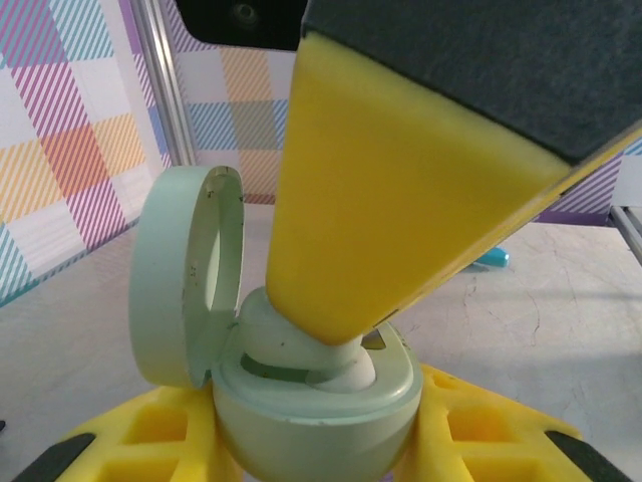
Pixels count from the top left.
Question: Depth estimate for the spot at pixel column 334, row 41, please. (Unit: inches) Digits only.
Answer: 1.8

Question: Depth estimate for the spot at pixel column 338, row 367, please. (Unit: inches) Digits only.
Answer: 2.6

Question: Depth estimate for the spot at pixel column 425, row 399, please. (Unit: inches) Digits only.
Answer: 2.8

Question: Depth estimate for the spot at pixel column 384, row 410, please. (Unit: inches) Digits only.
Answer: 2.4

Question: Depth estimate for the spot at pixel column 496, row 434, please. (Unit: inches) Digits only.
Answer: 2.6

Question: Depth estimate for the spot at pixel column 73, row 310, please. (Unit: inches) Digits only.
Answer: 17.9

